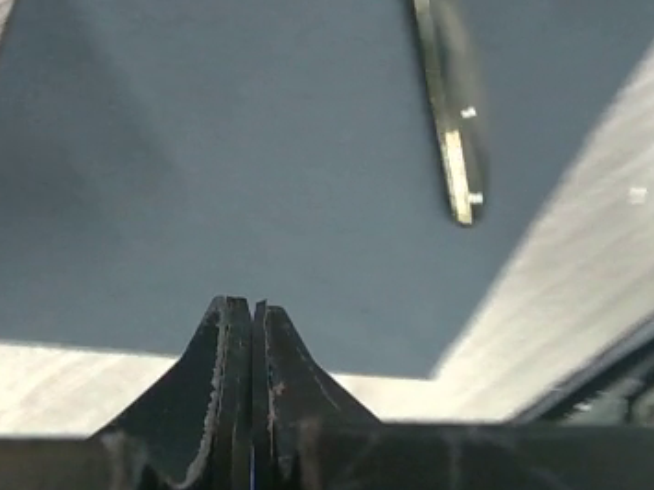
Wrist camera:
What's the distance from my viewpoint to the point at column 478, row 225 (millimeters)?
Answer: 259
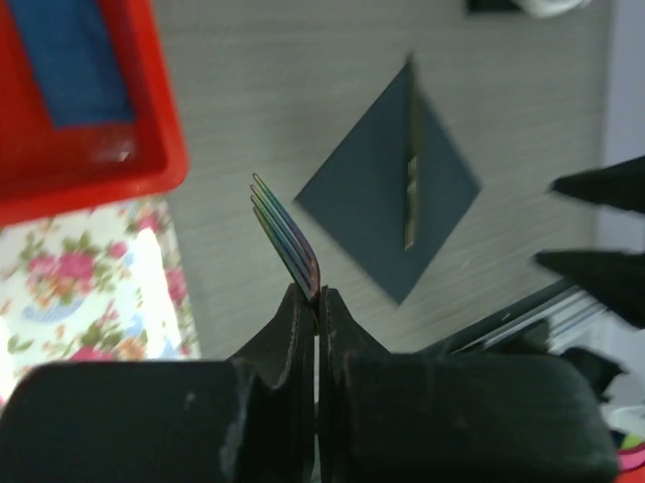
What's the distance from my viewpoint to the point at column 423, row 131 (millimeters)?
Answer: 462
